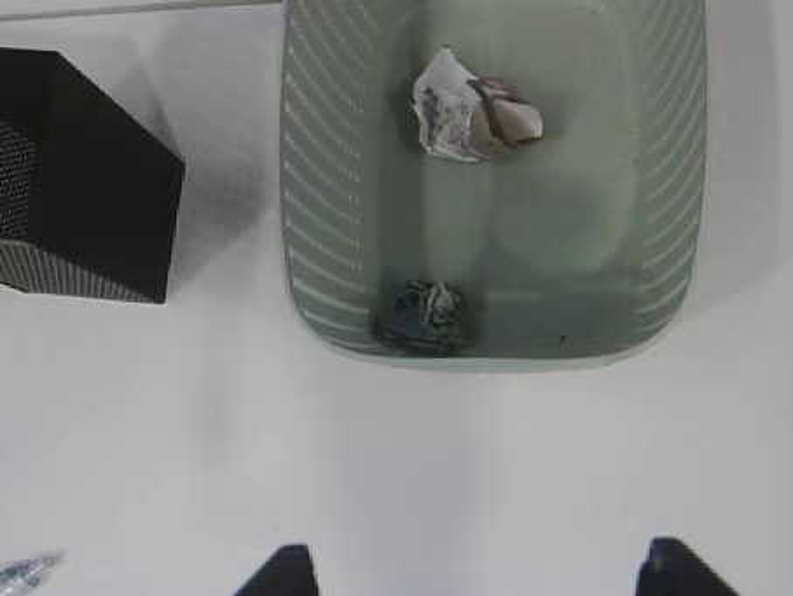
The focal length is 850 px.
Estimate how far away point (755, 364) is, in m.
0.382
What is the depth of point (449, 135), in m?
0.394
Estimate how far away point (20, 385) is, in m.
0.413
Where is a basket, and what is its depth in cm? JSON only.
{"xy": [310, 173], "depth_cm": 34.8}
